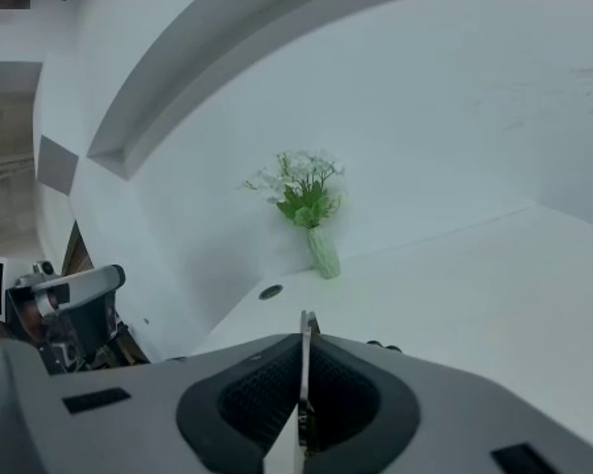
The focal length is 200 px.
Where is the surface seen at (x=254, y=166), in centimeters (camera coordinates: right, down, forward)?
(-11.1, -18.7, 50.9)

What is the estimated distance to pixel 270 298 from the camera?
0.48 m

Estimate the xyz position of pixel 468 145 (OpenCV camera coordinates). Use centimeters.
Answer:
(35.8, -19.5, 31.1)

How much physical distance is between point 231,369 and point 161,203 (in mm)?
832

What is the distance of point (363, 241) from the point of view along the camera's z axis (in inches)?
18.31

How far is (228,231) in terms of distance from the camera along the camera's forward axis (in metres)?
0.61

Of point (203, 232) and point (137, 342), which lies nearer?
point (203, 232)

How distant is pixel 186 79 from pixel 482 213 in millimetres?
910

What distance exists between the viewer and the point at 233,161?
20.74 inches

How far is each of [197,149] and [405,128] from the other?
1.901 ft

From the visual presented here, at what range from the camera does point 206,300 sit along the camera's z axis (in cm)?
78.5

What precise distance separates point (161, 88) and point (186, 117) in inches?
6.62

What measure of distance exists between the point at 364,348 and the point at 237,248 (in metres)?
0.57

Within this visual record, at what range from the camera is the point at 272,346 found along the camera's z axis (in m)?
0.09

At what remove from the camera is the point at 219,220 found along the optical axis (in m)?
0.61

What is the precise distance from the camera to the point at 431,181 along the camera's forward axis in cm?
36.5

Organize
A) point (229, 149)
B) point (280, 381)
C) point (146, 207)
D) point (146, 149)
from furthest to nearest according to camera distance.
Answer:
point (146, 207) > point (146, 149) > point (229, 149) > point (280, 381)

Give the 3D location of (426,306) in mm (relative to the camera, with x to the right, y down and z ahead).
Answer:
(187, 101, 245)

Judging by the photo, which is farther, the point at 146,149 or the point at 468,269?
the point at 146,149

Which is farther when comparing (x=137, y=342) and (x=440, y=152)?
(x=137, y=342)

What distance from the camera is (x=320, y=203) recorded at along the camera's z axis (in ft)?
1.23

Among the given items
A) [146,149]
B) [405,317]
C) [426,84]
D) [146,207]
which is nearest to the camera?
[405,317]

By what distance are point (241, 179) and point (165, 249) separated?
53.0cm
